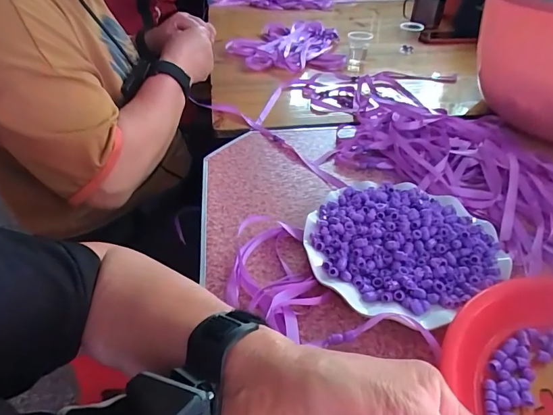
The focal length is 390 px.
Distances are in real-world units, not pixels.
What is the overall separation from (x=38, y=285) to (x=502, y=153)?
51.2cm

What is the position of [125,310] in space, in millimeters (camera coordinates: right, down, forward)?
(-110, 75, 284)

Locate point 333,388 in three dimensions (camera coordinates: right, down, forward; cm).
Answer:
(2.7, 8.6, 18.5)

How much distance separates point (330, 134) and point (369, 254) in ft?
0.885

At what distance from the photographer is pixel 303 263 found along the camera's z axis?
1.251ft

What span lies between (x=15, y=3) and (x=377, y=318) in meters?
0.463

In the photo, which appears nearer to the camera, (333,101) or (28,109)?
(28,109)

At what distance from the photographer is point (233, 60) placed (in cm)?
81.4

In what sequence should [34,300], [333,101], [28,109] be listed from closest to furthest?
[34,300], [28,109], [333,101]

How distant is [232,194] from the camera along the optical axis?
1.519 ft

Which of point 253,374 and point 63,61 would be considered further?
point 63,61

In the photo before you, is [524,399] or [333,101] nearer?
[524,399]

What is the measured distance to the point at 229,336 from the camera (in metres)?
0.225

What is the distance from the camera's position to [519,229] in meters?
0.411

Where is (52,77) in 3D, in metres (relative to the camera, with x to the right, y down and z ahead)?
(-0.238, -0.138, 0.412)

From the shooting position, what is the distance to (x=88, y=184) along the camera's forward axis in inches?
17.63

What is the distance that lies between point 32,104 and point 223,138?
0.832 feet

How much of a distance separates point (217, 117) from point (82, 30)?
0.213m

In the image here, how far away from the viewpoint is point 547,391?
27.6cm

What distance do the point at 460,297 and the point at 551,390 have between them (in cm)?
8.4

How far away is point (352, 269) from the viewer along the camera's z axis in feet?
1.126

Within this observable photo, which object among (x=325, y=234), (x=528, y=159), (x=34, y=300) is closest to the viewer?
(x=34, y=300)

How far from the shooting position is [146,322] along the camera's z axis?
0.271 meters
